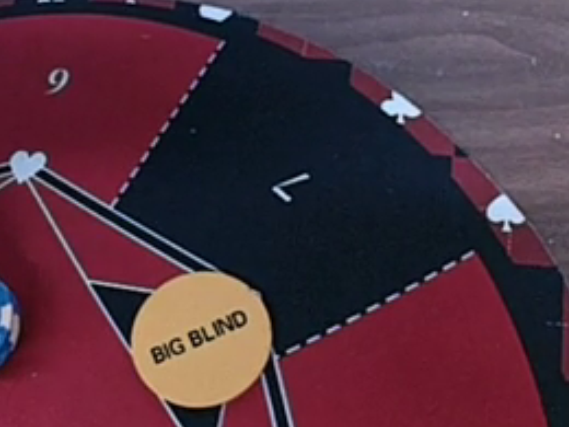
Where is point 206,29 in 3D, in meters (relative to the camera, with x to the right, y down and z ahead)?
(-0.034, -0.080, 0.316)

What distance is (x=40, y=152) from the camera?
29.8cm

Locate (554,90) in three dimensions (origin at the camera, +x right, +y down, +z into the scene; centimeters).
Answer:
(11.1, -4.8, 28.7)

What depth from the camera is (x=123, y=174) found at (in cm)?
28.8

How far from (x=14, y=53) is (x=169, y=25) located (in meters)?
0.076

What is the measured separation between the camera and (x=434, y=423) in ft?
0.767

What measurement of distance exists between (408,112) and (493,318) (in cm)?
8.9

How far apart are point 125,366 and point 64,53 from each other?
0.489ft

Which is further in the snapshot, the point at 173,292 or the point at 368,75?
the point at 368,75

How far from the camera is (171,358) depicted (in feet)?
0.817

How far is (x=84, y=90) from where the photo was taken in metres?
0.310

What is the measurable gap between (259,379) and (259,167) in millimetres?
82

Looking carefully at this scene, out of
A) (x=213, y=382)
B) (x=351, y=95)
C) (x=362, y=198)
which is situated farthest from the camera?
(x=351, y=95)

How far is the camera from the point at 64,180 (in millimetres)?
290

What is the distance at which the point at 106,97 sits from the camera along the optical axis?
307 millimetres

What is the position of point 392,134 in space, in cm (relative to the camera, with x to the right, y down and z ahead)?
(4.2, -3.0, 28.3)

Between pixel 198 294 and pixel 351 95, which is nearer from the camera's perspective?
pixel 198 294

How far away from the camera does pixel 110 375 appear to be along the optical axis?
25.2 cm

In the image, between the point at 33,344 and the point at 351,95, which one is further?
the point at 351,95

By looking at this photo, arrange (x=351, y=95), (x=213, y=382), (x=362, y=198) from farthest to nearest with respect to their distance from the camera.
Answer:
1. (x=351, y=95)
2. (x=362, y=198)
3. (x=213, y=382)

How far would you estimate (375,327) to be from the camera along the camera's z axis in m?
0.250

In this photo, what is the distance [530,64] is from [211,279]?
15.7 centimetres

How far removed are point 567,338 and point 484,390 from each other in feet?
0.112
